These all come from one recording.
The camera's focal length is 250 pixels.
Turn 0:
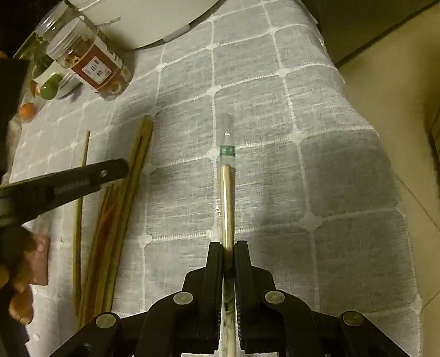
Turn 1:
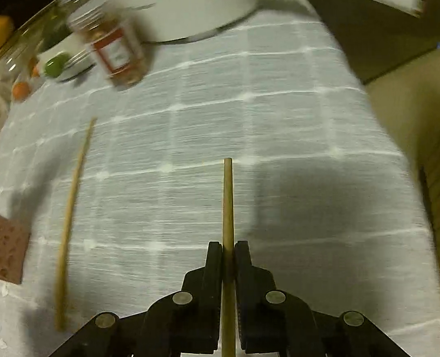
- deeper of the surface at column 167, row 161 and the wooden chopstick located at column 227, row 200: the surface at column 167, row 161
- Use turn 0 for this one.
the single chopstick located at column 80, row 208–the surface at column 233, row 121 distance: 20.0 cm
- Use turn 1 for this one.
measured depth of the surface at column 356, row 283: 13.6 cm
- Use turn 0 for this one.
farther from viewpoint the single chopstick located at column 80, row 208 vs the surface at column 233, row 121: the single chopstick located at column 80, row 208
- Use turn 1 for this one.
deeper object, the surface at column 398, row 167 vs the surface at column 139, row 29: the surface at column 139, row 29
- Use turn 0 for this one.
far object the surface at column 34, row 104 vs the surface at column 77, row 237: the surface at column 34, row 104
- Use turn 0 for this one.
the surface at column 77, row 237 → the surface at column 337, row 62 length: 63.8 cm
